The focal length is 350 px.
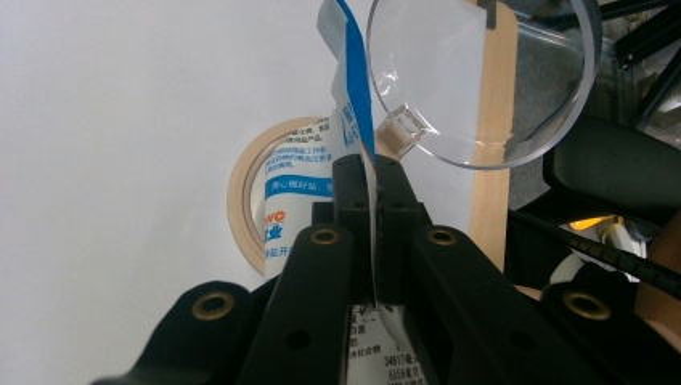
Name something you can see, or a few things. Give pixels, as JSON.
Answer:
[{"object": "clear plastic bowl", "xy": [484, 72]}]

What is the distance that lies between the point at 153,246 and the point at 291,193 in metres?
0.14

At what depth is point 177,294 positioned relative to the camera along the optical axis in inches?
8.57

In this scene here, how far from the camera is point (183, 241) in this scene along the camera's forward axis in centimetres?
22.6

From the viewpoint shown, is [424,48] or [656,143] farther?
[656,143]

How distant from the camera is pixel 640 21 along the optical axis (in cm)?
119.8

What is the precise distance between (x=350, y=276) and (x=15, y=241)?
24.1 cm

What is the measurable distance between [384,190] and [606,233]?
47.13 inches

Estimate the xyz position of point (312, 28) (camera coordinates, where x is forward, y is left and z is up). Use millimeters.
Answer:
(282, 23, 134)

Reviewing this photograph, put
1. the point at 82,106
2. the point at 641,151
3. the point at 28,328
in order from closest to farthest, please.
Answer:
1. the point at 28,328
2. the point at 82,106
3. the point at 641,151

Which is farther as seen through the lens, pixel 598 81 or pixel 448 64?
pixel 598 81

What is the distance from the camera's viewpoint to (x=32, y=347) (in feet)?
0.65

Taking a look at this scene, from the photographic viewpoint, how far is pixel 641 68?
1214 millimetres

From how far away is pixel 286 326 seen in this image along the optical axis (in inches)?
2.15

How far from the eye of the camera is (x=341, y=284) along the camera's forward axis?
0.06 m

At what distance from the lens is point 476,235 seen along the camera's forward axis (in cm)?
27.1

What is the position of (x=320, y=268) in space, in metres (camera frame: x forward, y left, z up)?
(0.069, 0.004, -0.015)

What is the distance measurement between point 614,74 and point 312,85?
1364mm
